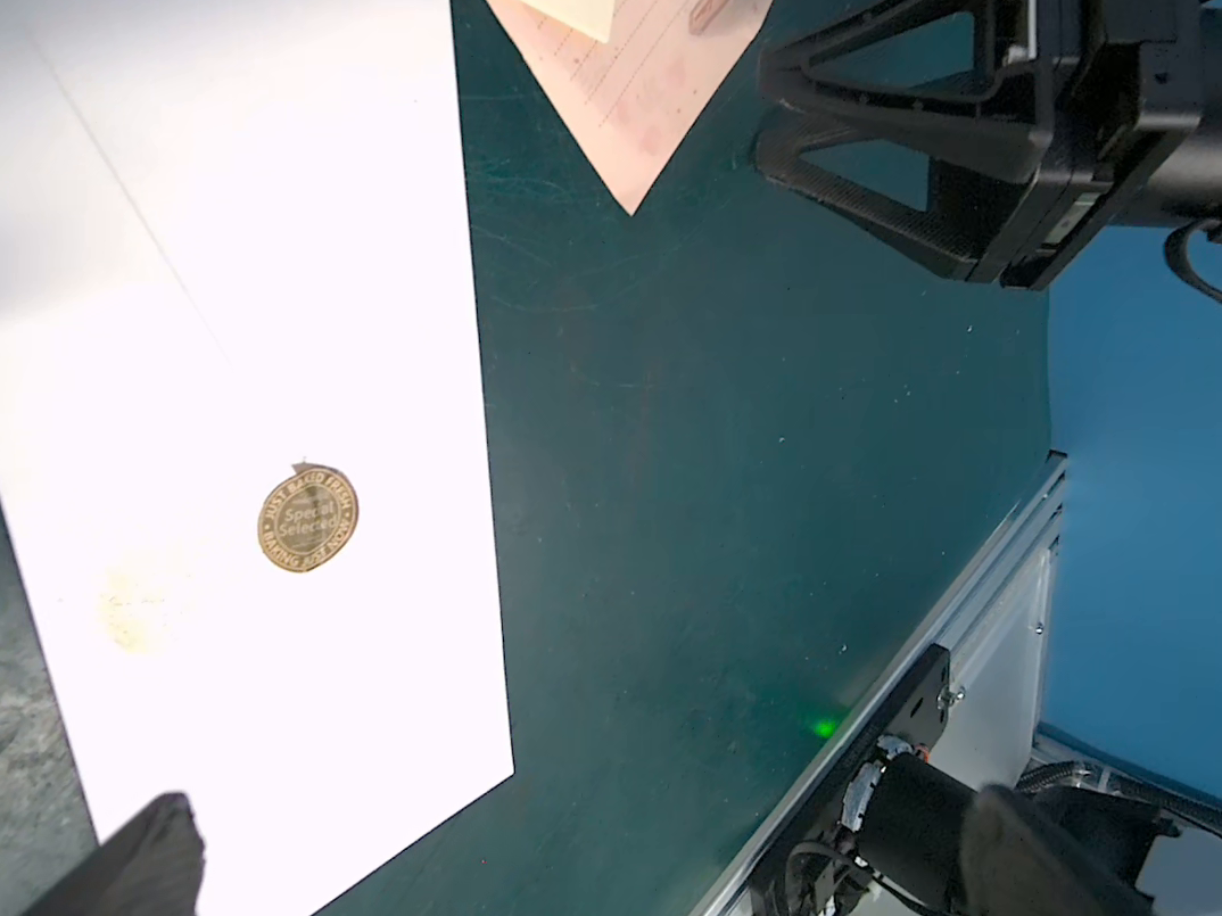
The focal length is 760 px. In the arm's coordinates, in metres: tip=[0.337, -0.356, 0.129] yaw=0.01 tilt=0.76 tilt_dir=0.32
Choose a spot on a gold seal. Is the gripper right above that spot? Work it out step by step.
Gold seal: pixel (312, 512)
Spot straight below the gripper: (255, 506)
Offset right in the picture ≈ 0.013 m
Offset up in the picture ≈ -0.005 m
Picture right, in the arm's axes = (cos(yaw), sin(yaw)) = (cos(0.01), sin(0.01)) = (1.000, 0.010)
Picture up, in the arm's axes = (-sin(yaw), cos(yaw)) = (-0.010, 1.000)
Move = offset right · picture right + offset up · picture up = 0.013 · (1.000, 0.010) + (-0.005) · (-0.010, 1.000) = (0.013, -0.005) m
New position = tip + move = (0.337, -0.356) + (0.013, -0.005) = (0.350, -0.361) m
Length of the move = √(0.013² + (-0.005)²) = 0.014 m
Lined up (within 0.02 m)? 0.014 < 0.02, so yes
